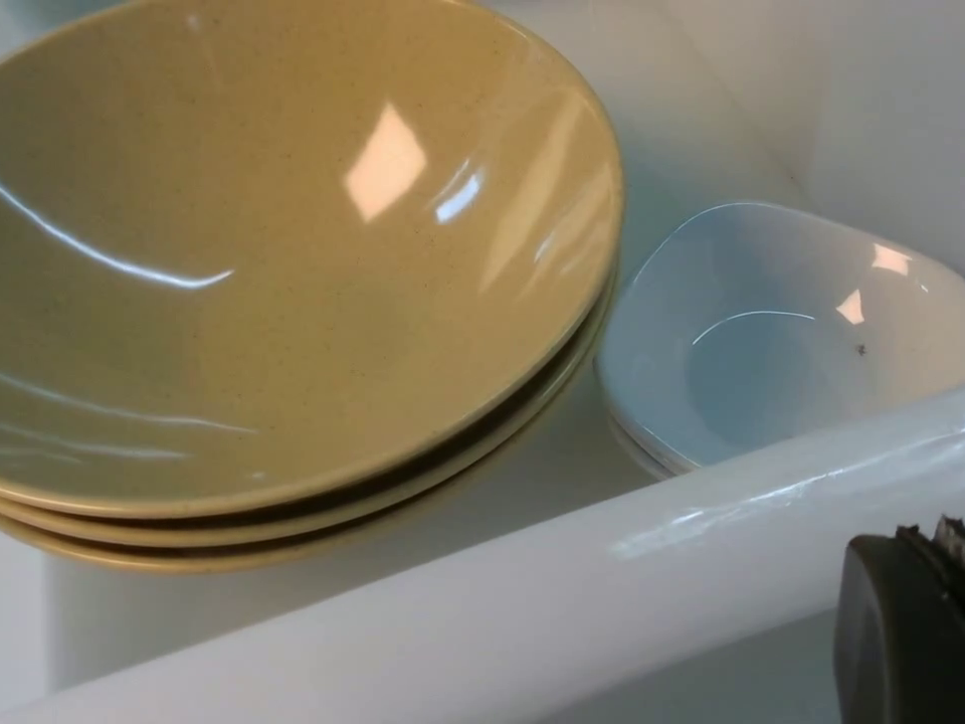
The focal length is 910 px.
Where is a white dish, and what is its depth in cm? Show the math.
Pixel: (786, 333)
Edge pixels: (600, 371), (943, 265)
Apparent size = √((943 − 600)² + (371 − 265)²) = 359 px
True size ≈ 12.4 cm
Depth = focal length × true size / apparent size = 910 × 12.4 / 359 = 31.4 cm
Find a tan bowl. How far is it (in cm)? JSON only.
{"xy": [231, 250], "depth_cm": 33.5}
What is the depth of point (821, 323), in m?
0.331
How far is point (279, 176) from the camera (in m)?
0.340
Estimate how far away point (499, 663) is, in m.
0.149
